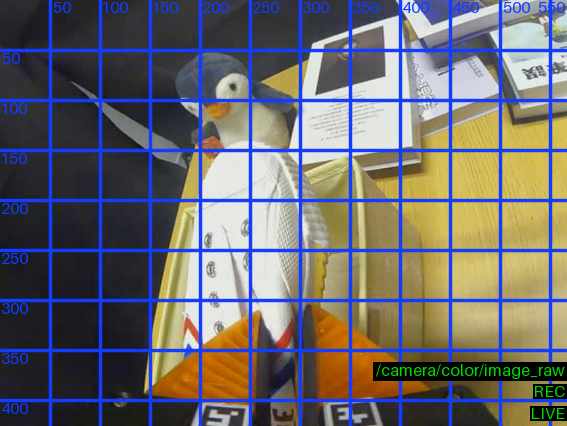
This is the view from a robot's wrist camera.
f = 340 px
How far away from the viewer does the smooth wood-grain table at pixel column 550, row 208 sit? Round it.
Approximately 0.28 m.

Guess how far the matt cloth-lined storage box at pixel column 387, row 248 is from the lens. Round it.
I'd say 0.25 m.

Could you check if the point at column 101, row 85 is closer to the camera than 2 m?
yes

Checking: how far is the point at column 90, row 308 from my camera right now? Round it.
I'd say 0.85 m.

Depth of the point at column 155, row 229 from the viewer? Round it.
Roughly 1.06 m from the viewpoint.

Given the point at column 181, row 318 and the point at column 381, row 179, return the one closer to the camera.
The point at column 181, row 318 is closer.

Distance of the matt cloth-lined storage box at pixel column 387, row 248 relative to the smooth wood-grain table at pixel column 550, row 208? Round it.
Close to 0.20 m.

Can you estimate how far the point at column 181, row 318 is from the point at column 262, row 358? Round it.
Best guess: 0.23 m.

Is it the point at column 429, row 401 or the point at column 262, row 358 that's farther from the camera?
The point at column 262, row 358 is further away.

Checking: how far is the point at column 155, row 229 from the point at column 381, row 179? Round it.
Estimated: 0.83 m.

